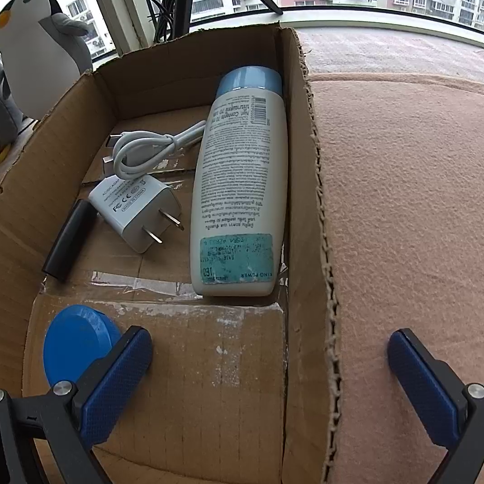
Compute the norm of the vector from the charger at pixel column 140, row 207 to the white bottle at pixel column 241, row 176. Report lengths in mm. About 45 mm, straight-line.
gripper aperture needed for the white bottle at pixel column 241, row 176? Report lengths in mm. Just about 38 mm.
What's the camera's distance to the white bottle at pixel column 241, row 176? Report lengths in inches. Looks like 4.1 in.
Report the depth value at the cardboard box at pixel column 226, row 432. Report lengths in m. It's about 0.083 m away.
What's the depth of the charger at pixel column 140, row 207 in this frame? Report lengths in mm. Roughly 110 mm.
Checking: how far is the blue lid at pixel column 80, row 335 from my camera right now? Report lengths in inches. The blue lid at pixel column 80, row 335 sits about 3.6 in away.
